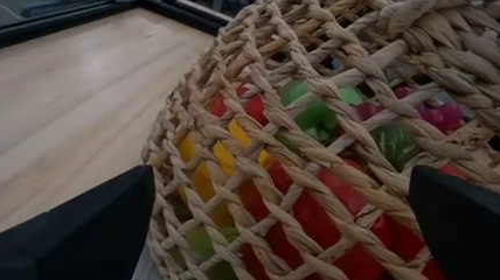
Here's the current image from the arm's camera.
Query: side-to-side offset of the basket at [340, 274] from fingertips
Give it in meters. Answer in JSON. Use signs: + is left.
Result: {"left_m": -0.024}
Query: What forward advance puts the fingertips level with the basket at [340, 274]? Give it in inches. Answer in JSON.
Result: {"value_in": 0.9}
